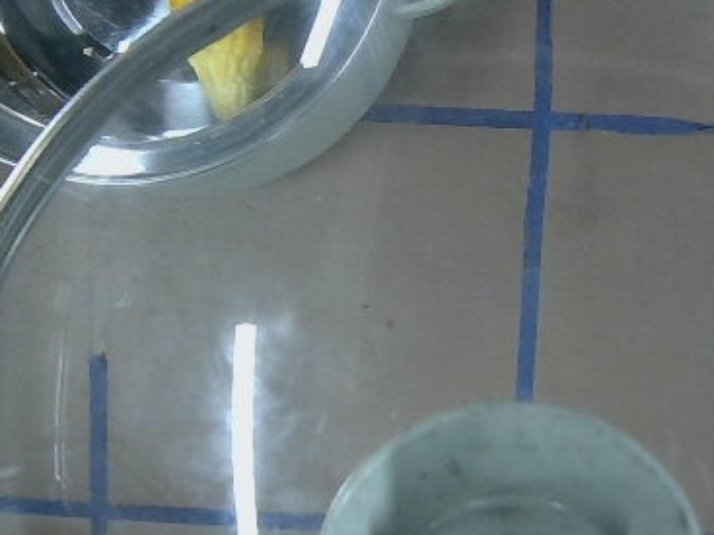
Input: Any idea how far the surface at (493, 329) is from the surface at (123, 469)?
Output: 21.4 centimetres
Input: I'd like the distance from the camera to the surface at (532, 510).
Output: 14.3 centimetres
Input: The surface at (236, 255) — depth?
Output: 51.5 centimetres
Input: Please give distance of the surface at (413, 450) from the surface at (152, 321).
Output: 37.9 centimetres
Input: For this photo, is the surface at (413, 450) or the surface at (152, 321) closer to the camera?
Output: the surface at (413, 450)
